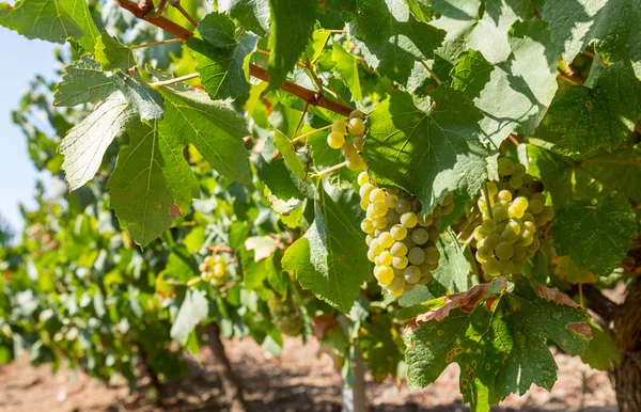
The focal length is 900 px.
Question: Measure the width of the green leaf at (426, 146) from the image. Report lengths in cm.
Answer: 10.5

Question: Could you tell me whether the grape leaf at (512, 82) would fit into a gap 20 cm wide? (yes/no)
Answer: Yes

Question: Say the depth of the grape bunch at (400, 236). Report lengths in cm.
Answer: 76.1

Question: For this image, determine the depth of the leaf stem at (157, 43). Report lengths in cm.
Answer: 74.0

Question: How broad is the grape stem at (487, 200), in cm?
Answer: 0.3

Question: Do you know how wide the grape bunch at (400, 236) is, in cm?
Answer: 7.6

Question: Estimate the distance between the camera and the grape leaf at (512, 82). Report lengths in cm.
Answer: 76.5

